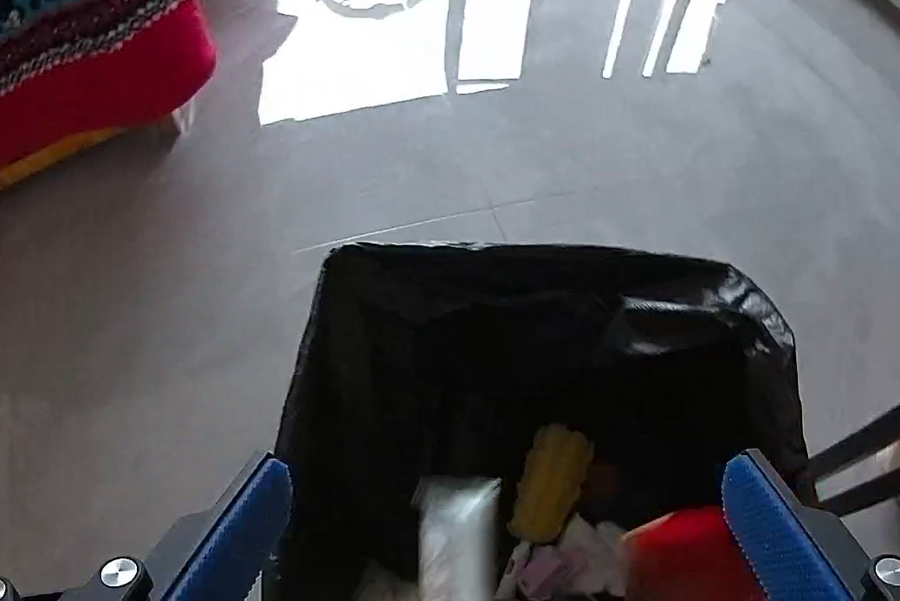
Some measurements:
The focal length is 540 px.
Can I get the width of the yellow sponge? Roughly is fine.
Close to 53 millimetres.
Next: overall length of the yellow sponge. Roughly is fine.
I'd guess 105 millimetres.
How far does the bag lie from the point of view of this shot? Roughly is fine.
It's roughly 407 millimetres from the lens.
